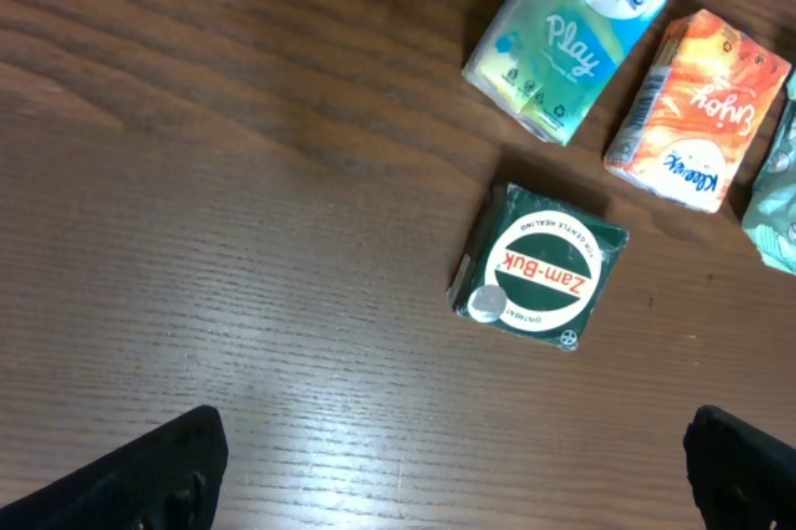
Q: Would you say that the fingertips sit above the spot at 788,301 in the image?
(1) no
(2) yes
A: (1) no
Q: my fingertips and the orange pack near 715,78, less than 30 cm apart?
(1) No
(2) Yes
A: (2) Yes
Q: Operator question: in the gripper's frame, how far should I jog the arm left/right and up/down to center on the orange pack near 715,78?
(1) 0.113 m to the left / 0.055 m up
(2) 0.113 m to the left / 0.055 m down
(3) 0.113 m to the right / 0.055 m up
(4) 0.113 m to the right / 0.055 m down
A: (3) 0.113 m to the right / 0.055 m up
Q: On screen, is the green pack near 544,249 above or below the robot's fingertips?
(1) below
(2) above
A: (2) above
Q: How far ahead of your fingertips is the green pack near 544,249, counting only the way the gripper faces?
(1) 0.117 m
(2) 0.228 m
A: (1) 0.117 m
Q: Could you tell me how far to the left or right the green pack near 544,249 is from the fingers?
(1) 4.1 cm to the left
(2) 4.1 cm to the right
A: (2) 4.1 cm to the right
